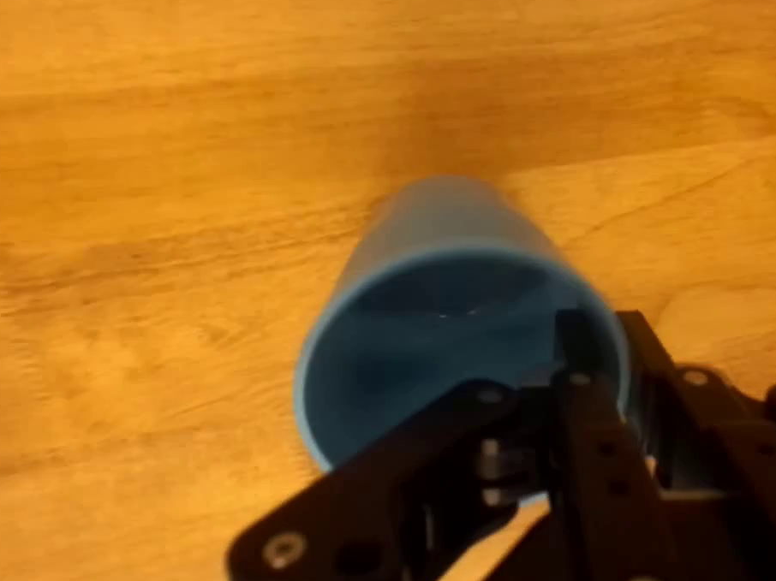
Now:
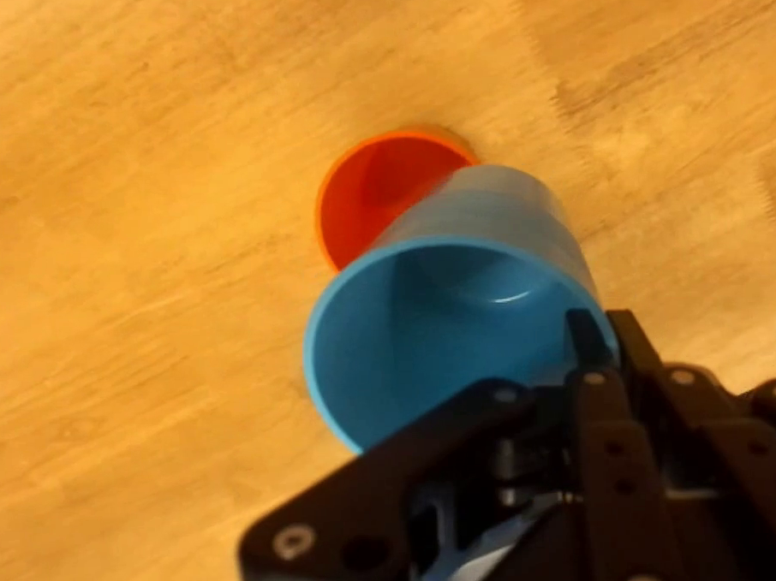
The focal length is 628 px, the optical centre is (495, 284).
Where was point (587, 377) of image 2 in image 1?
on the gripper
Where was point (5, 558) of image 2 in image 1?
out of view
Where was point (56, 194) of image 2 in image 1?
out of view
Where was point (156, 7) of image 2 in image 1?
out of view
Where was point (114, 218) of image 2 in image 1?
out of view
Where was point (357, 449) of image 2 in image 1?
moved
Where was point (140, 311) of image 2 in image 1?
out of view
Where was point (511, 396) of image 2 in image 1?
on the gripper
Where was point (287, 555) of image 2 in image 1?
on the gripper
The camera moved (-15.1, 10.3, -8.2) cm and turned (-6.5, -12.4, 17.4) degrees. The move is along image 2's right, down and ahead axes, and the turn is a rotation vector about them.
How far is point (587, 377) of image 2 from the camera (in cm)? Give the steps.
Match in image 1: it moves with the camera, so can't triangulate
Estimated depth ≈ 12.8 cm
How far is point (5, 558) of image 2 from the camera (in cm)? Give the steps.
Match in image 1: out of view, so can't triangulate
Estimated depth ≈ 43.2 cm
